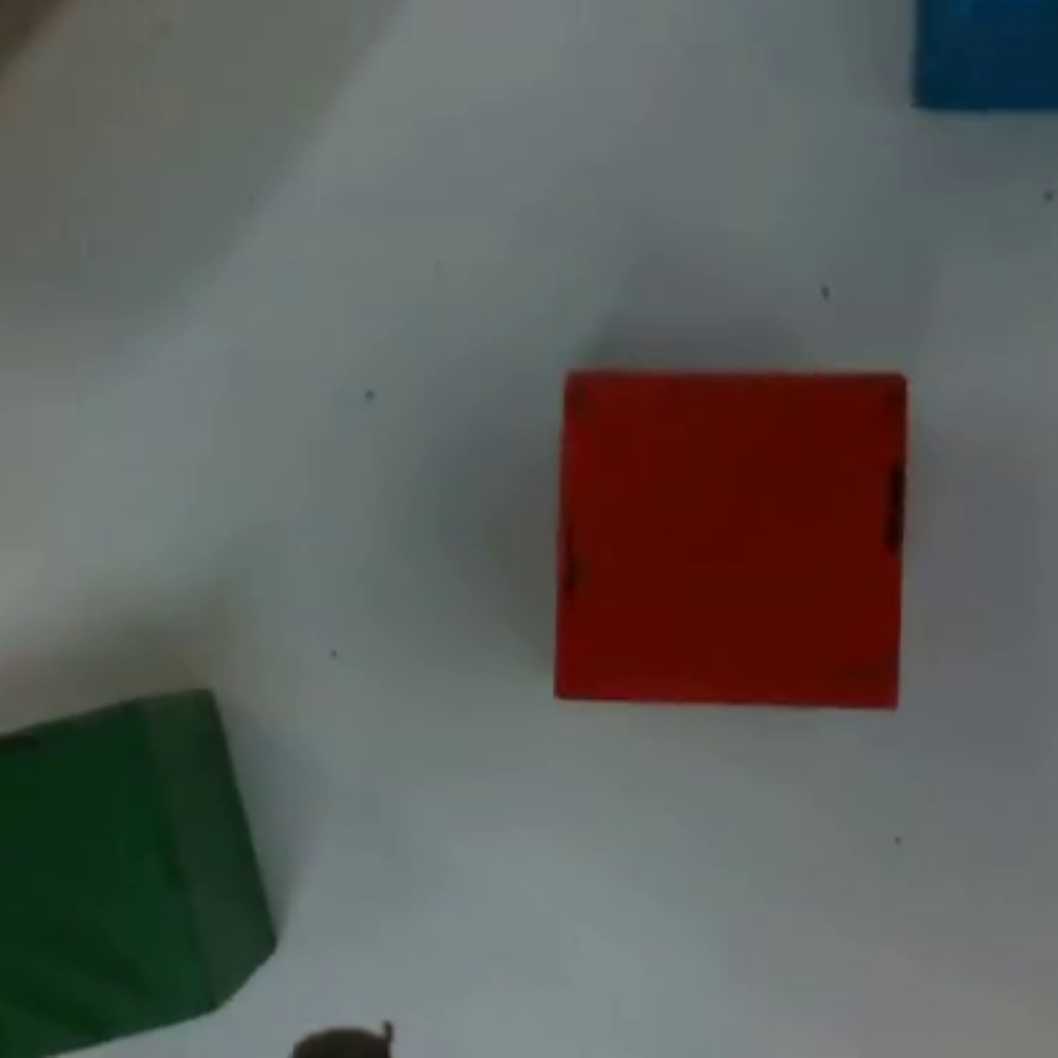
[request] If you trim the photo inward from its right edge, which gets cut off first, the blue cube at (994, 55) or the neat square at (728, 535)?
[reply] The blue cube
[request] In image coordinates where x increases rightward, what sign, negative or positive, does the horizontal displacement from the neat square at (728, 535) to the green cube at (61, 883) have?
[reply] Negative
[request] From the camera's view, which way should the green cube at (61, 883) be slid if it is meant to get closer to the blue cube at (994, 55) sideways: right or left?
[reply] Right
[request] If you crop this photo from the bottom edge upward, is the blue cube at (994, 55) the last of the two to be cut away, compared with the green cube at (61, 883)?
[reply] Yes
